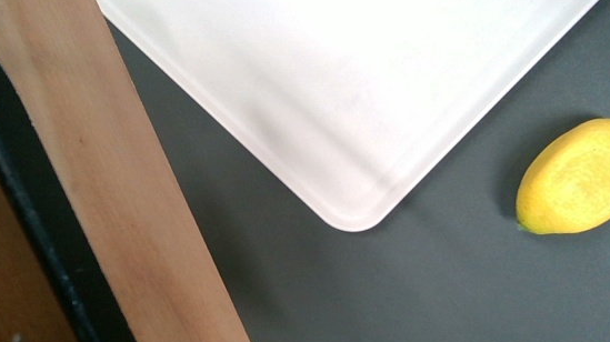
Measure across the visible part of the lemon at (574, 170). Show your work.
Physical size ≈ 6.0 cm
Endpoints: (554, 140), (607, 220)
Apparent size = √((607 - 554)² + (220 - 140)²) = 96 px
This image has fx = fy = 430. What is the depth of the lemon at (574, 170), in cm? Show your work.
Depth = focal length · physical size / apparent size = 430 · 6.0 / 96 = 26.9 cm
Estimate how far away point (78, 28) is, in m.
0.17
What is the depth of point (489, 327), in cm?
34.7
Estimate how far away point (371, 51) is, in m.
0.32
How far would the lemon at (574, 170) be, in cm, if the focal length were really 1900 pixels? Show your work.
Depth = focal length · physical size / apparent size = 1900 · 6.0 / 96 = 118.8 cm
